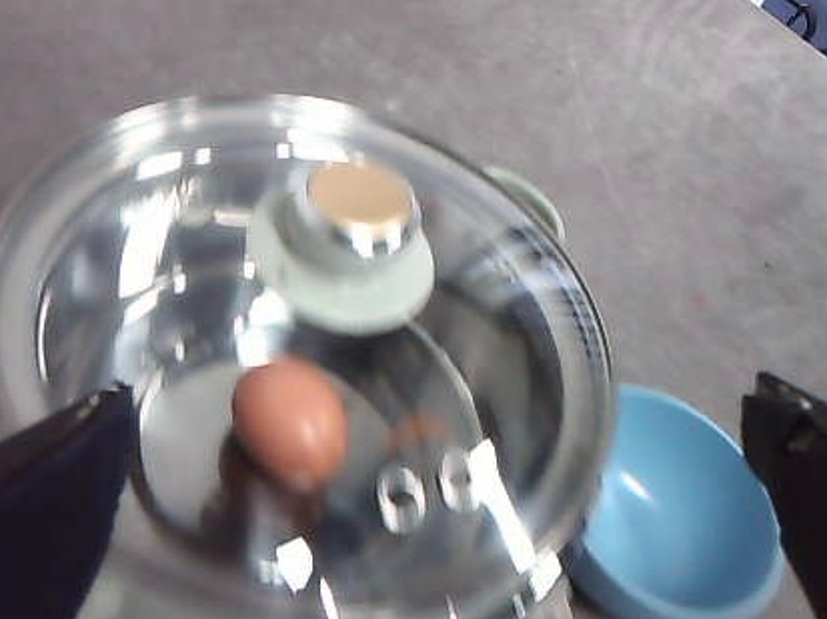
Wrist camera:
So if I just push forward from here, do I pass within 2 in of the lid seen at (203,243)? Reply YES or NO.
NO
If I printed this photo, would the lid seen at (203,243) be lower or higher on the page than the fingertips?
higher
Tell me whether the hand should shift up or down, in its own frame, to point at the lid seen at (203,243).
down
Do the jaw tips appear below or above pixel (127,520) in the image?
above
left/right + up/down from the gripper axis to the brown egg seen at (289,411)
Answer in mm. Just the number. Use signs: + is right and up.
(-64, -133)
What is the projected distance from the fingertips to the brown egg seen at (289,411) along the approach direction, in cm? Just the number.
21.1
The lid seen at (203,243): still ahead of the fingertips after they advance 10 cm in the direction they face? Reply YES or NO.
YES
